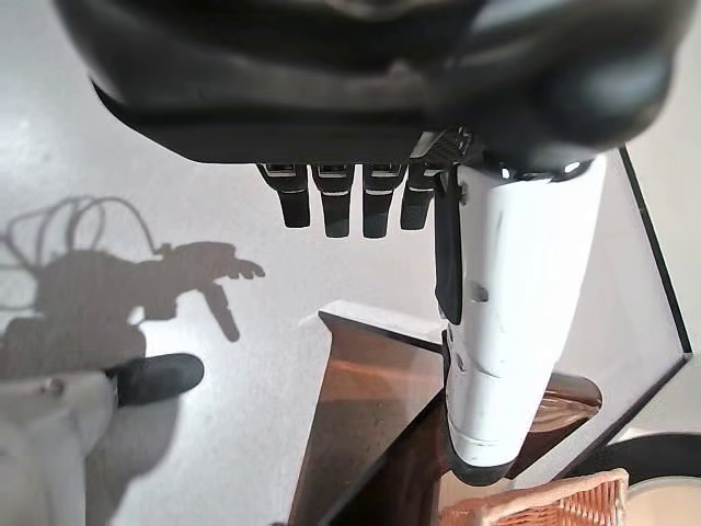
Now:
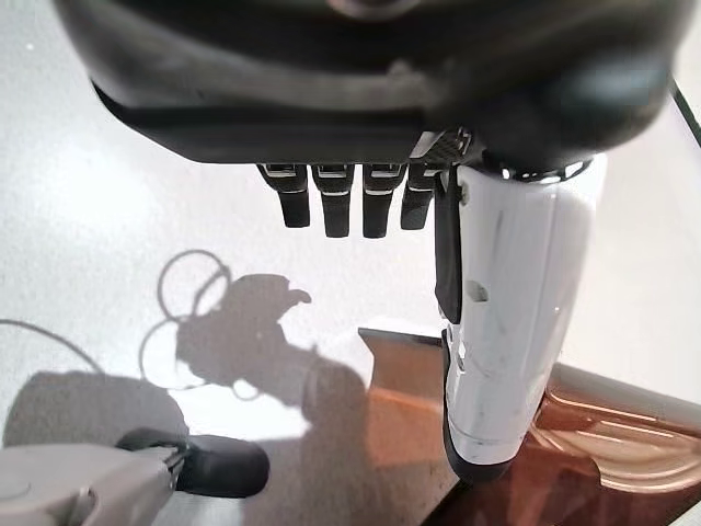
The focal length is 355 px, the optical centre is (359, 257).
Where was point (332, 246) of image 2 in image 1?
[295, 238]
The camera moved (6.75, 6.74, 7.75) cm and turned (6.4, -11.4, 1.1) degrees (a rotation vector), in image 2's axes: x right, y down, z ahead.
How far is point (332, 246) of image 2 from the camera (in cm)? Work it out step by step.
Same point in image 1: (295, 238)
Lens distortion: small
With the camera's turn undone = (295, 238) rotated by (-6.4, 11.4, -1.1) degrees = (366, 278)
Parallax in x = 366 − 332 = 34 px
Pixels from centre = 366 − 359 = 7 px
Depth = (focal length × move right − pixels from centre × move ahead) / parallax = (355 × 6.75 − 7 × 7.75) / 34 = (2396.25 − 54.25) / 34 = 2342 / 34 = 68.9 cm
